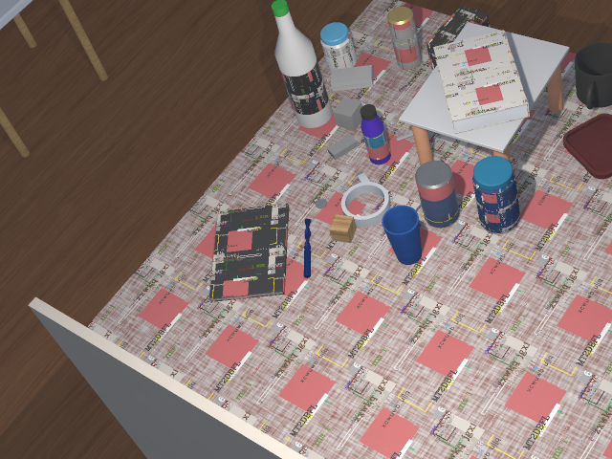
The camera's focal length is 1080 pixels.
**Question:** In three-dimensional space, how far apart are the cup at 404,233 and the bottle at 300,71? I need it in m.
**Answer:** 0.43 m

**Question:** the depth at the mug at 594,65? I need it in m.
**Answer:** 2.12 m

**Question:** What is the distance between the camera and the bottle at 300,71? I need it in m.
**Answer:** 2.10 m

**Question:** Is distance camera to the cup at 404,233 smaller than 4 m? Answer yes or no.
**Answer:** Yes

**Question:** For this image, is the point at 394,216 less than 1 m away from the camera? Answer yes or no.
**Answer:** No

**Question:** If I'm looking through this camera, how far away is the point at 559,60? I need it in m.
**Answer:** 1.98 m

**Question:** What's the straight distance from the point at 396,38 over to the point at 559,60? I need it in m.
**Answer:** 0.36 m

